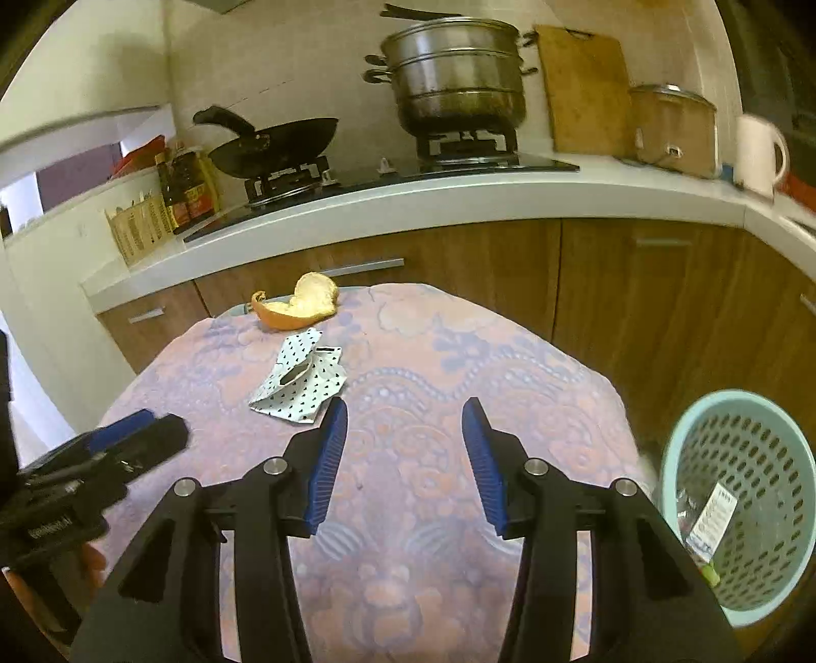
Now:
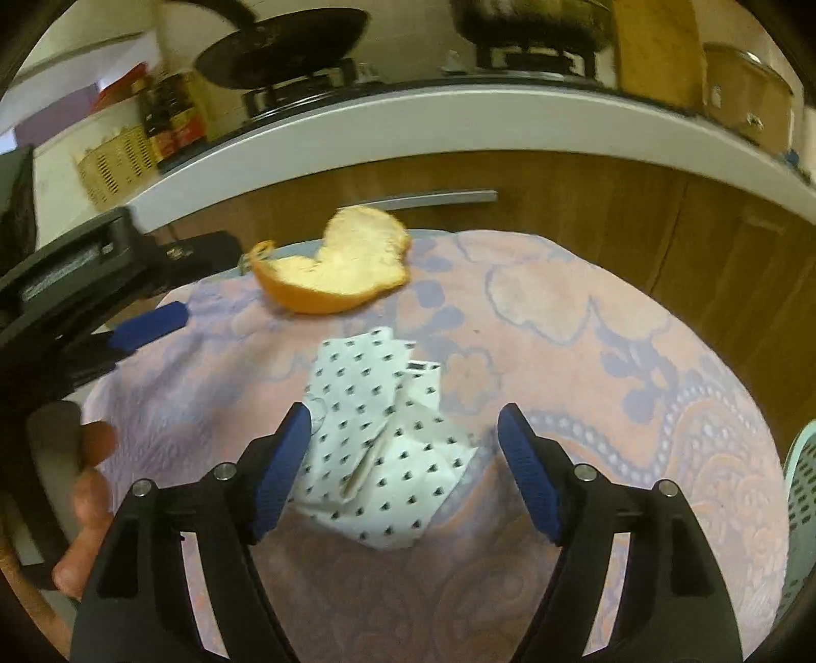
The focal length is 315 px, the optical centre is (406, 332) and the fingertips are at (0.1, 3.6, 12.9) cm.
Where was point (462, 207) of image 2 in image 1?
[386, 270]
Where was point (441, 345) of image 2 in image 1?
[346, 340]
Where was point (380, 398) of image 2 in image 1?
[304, 353]
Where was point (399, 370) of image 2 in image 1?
[318, 347]
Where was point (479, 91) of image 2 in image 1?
[399, 192]
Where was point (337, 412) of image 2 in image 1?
[286, 365]
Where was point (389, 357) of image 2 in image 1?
[312, 339]
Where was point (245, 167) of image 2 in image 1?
[245, 245]
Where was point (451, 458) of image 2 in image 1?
[335, 382]
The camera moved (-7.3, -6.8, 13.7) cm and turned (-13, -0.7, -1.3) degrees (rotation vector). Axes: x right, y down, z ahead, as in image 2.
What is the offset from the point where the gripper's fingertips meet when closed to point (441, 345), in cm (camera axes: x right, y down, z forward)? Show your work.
Same point in image 1: (346, 340)
Lens distortion: small
Corrected for the turn = (346, 340) rotated by (13, 0.7, 1.3) degrees = (349, 266)
Disparity in x = 349 - 441 = -92 px
Pixels from centre = 349 - 406 = -57 px
Depth = (focal length * move right - pixels from centre * move ahead) / disparity = (315 * (-7.3) - (-57) * 13.7) / (-92) = (-2299.5 - (-780.9)) / (-92) = -1518.6 / (-92) = 16.5 cm
Right of the camera = (x - centre x) * depth / focal length = (441 - 406) * 16.5 / 315 = 1.8 cm
Down from the camera = (y - centre y) * depth / focal length = (345 - 332) * 16.5 / 315 = 0.7 cm
Offset = (right, down, depth) - fingertips = (1.8, 0.7, 16.5) - (0.1, 3.6, 12.9) = (1.7, -2.9, 3.6) cm
Would closing now pinch that exact spot? no
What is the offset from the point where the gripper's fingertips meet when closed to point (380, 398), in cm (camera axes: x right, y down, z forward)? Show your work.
Same point in image 1: (304, 353)
Lens distortion: small
Corrected for the turn = (304, 353) rotated by (13, 0.7, 1.3) degrees = (307, 279)
Disparity in y = 279 - 398 = -119 px
Pixels from centre = 279 - 332 = -53 px
Depth = (focal length * move down - pixels from centre * move ahead) / disparity = (315 * (-6.8) - (-53) * 13.7) / (-119) = (-2142 - (-726.1)) / (-119) = -1415.9 / (-119) = 11.9 cm
Right of the camera = (x - centre x) * depth / focal length = (380 - 406) * 11.9 / 315 = -1.0 cm
Down from the camera = (y - centre y) * depth / focal length = (398 - 332) * 11.9 / 315 = 2.5 cm
Offset = (right, down, depth) - fingertips = (-1.0, 2.5, 11.9) - (0.1, 3.6, 12.9) = (-1.1, -1.1, -1.0) cm
Would closing now pinch that exact spot? maybe
